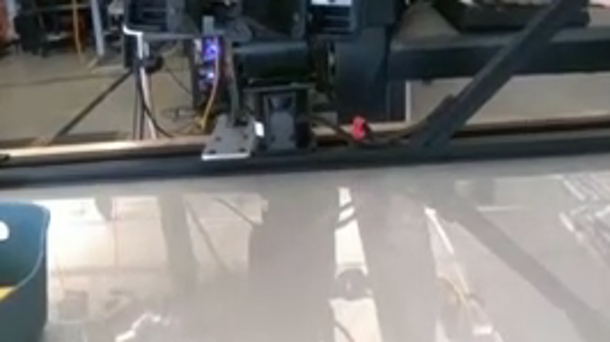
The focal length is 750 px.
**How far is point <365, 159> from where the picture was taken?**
67.6 cm, roughly.

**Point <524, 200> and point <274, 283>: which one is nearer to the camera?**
The closer one is point <274, 283>.

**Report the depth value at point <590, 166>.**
It's 64.3 cm away.

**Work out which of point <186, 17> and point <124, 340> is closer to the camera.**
The nearer one is point <124, 340>.

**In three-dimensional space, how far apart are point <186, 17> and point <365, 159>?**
About 20.7 cm apart.

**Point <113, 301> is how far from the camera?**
Its depth is about 47.3 cm.

